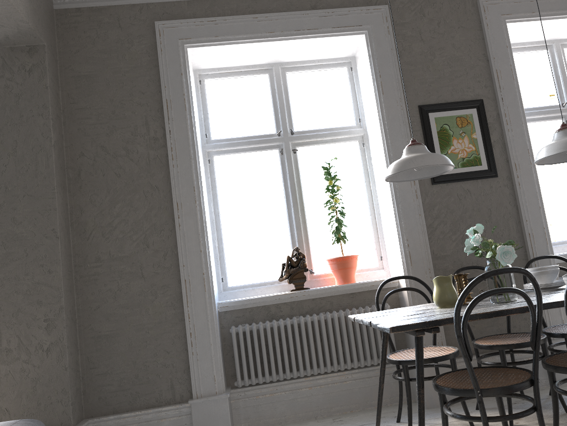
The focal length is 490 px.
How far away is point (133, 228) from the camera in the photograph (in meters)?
3.37

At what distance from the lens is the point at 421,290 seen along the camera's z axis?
3277 millimetres

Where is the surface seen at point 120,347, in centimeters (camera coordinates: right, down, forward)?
(-122, 89, 325)

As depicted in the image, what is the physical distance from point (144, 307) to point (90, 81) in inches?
64.7

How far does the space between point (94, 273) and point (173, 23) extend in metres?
1.87

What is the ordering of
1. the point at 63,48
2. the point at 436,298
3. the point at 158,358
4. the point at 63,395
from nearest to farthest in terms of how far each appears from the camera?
the point at 436,298, the point at 63,395, the point at 158,358, the point at 63,48

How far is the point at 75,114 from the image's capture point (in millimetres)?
3449

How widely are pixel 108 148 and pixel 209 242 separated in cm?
96

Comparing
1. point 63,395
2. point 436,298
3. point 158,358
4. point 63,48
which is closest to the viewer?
point 436,298

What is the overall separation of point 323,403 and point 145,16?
3.10 m

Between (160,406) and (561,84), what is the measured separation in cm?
415

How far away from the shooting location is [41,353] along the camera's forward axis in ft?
9.87

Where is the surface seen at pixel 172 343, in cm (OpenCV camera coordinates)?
(-89, 87, 329)

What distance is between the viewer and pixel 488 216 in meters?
3.65

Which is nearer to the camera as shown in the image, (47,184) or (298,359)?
(47,184)

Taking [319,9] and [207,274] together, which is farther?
[319,9]

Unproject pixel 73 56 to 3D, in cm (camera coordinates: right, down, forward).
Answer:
(-165, -112, 351)

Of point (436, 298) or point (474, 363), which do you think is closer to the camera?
point (436, 298)

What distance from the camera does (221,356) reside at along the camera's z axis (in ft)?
10.8

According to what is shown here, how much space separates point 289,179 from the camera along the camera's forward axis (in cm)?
392

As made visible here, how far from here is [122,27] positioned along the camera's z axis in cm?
358

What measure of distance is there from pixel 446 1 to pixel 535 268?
89.3 inches

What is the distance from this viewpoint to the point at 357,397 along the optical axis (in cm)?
355
